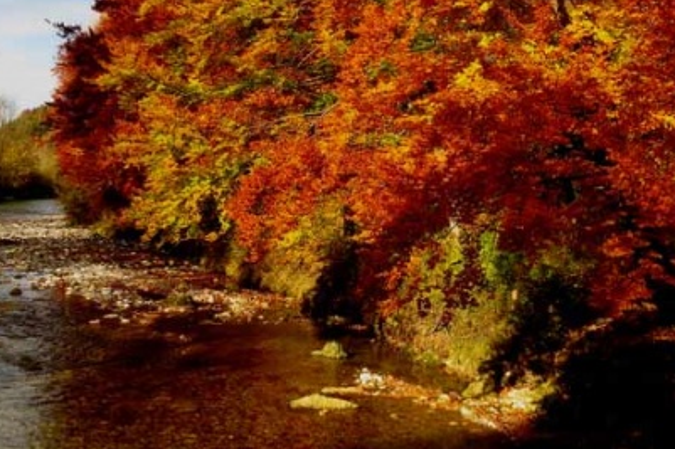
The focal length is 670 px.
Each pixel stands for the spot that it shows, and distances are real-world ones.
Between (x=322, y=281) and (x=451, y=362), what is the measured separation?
18.5ft

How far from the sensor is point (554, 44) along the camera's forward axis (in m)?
9.46

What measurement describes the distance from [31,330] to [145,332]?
102 inches

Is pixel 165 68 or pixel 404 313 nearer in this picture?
pixel 404 313

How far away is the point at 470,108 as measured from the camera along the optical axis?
9.11m

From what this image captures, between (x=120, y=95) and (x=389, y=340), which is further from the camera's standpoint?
(x=120, y=95)

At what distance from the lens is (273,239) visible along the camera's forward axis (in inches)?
628

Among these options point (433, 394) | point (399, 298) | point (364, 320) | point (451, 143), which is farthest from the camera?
point (364, 320)

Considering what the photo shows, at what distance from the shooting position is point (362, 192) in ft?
39.3

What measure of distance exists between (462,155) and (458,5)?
10.5 ft

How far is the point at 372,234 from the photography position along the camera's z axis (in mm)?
11802

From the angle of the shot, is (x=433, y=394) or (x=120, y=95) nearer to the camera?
(x=433, y=394)

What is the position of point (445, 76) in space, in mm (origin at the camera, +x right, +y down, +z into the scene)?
(1647, -2268, 9976)

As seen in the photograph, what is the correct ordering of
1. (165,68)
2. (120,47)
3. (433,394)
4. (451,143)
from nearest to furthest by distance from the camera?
(451,143)
(433,394)
(165,68)
(120,47)

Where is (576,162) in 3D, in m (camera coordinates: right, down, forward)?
(3.26, -0.86, 9.01)

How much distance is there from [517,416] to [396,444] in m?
2.33

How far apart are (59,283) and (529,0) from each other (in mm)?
16486

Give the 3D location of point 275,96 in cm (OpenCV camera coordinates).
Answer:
(-148, -309, 1584)

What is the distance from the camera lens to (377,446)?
33.3ft

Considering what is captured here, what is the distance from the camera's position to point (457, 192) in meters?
9.83

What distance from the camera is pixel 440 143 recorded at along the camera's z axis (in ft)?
32.1

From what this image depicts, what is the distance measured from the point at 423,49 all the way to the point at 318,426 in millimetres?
6456

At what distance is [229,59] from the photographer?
1666 cm
